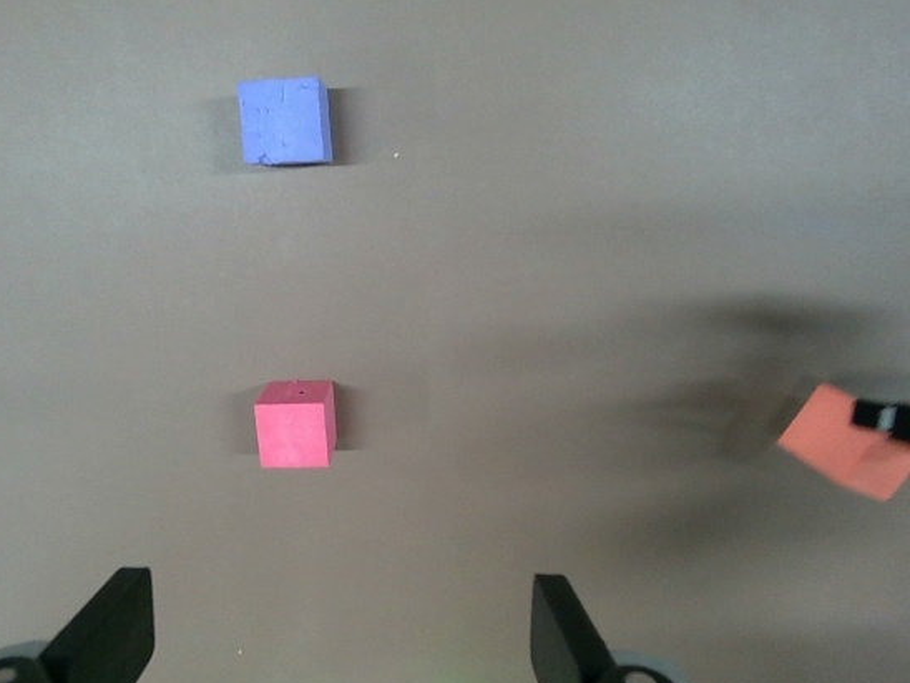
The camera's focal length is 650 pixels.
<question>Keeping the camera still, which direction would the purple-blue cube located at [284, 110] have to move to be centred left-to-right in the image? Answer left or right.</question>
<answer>right</answer>
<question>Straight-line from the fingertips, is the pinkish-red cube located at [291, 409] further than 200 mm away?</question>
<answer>Yes</answer>
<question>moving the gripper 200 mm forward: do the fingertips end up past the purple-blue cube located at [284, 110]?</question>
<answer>No</answer>
